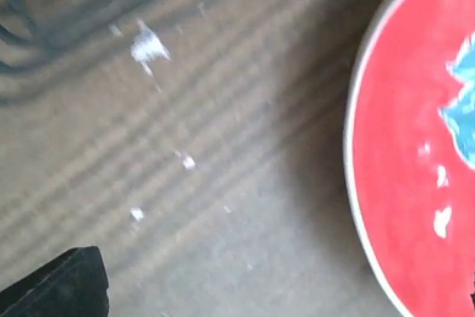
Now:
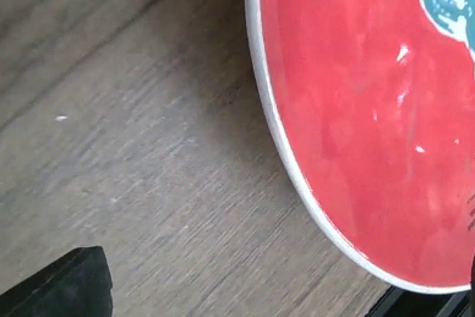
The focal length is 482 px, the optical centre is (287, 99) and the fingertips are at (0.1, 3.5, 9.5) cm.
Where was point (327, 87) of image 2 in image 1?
[391, 200]
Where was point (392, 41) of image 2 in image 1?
[435, 171]
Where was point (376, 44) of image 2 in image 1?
[424, 173]
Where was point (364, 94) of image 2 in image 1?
[417, 206]
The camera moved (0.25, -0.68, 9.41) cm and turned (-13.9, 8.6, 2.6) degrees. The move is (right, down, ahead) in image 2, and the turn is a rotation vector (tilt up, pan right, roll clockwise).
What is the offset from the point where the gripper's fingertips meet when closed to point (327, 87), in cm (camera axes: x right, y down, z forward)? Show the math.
Match in image 1: (391, 200)
Lens distortion: small, but there's too little parallax to triangulate reliably
Estimated depth ≈ 15.3 cm
Right of the camera = (x - centre x) × depth / focal length = (327 - 287) × 15.3 / 482 = 1.3 cm
Down from the camera = (y - centre y) × depth / focal length = (87 - 99) × 15.3 / 482 = -0.4 cm
From the fingertips = (right, down, depth) - fingertips = (1.3, -0.4, 15.3) - (0.1, 3.5, 9.5) = (1.2, -3.9, 5.8) cm
Between the fingers? no
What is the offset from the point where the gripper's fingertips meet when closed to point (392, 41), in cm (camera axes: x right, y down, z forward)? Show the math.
Match in image 1: (435, 171)
Lens distortion: small
Without the rotation = (435, 171) rotated by (13.9, -8.6, -2.6) degrees = (358, 48)
Shift in x = 358 - 392 = -34 px
Pixels from centre = 358 - 287 = 71 px
Depth = (focal length × move right - pixels from centre × move ahead) / shift = (482 × 0.25 - 71 × 9.41) / (-34) = (120.5 - 668.11) / (-34) = -547.61 / (-34) = 16.1 cm
Right of the camera = (x - centre x) × depth / focal length = (392 - 287) × 16.1 / 482 = 3.5 cm
Down from the camera = (y - centre y) × depth / focal length = (41 - 99) × 16.1 / 482 = -1.9 cm
From the fingertips = (right, down, depth) - fingertips = (3.5, -1.9, 16.1) - (0.1, 3.5, 9.5) = (3.4, -5.4, 6.6) cm
Between the fingers? no
